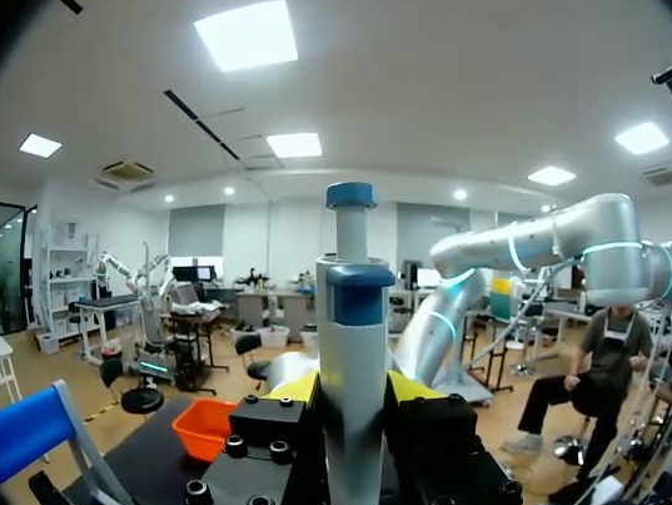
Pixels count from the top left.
viewer distance to the point at [150, 332] (meters): 2.26
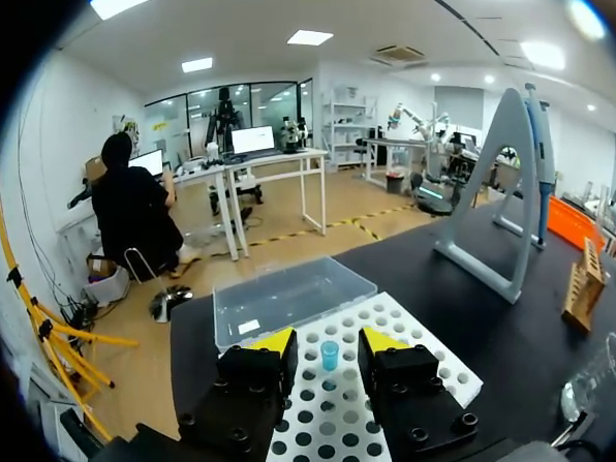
viewer distance to the tip box at [424, 335] (meters): 0.12
